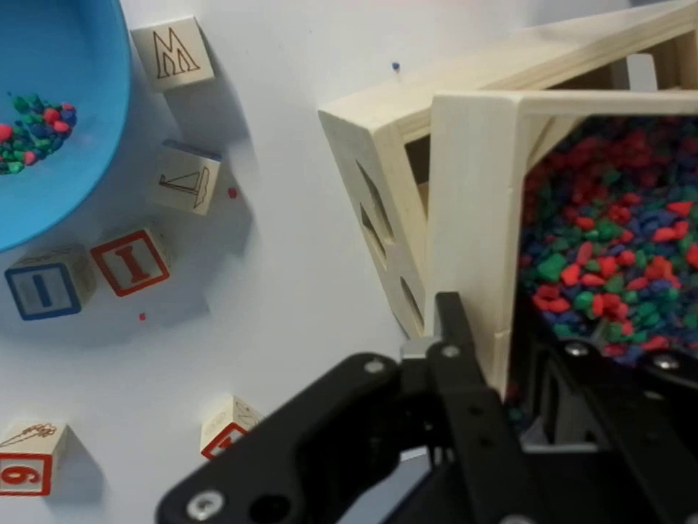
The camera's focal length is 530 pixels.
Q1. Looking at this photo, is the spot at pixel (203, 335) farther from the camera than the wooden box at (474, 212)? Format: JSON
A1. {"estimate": true}

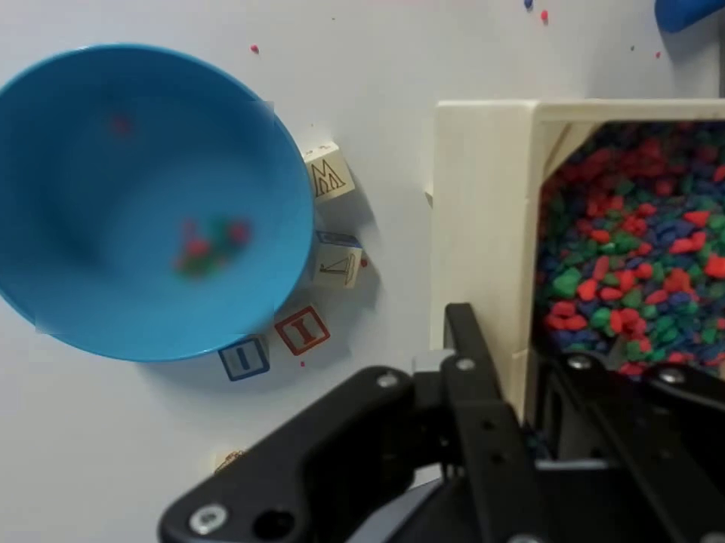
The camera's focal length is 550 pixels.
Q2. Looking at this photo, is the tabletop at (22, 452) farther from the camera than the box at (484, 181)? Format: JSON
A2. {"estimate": true}

